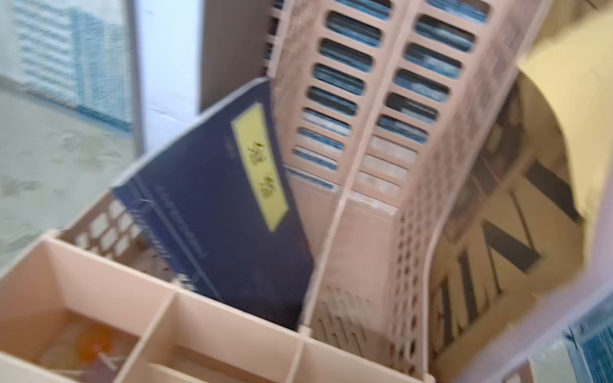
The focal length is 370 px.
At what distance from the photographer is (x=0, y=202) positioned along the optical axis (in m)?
0.35

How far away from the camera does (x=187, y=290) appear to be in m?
0.22

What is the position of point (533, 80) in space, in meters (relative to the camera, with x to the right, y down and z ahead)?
(0.086, -0.039, 0.139)

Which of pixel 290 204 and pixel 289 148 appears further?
pixel 289 148

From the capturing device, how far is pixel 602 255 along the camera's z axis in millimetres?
146

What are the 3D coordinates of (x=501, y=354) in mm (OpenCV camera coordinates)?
(106, 83, 191)

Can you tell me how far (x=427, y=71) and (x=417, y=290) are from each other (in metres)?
0.20

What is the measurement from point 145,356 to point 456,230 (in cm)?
22.9

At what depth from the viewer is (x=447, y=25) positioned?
13.59 inches

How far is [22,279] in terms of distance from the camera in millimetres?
214

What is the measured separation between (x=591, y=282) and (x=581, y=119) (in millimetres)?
65

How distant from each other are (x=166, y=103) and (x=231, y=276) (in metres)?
0.12

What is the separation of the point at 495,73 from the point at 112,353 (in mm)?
349

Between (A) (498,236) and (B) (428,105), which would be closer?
(A) (498,236)

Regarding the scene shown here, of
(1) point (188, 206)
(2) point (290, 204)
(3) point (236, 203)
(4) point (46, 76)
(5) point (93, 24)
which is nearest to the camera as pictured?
(1) point (188, 206)

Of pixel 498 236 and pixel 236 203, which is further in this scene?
pixel 236 203

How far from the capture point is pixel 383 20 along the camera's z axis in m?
0.35

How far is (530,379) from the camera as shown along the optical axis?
24.5cm

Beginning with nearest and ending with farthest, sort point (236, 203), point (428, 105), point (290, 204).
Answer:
point (236, 203), point (290, 204), point (428, 105)

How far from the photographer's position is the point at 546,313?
0.17m

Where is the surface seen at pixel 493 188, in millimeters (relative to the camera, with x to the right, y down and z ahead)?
(128, -1, 247)

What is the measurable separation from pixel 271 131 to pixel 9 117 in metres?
0.34

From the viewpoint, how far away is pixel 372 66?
0.38 meters
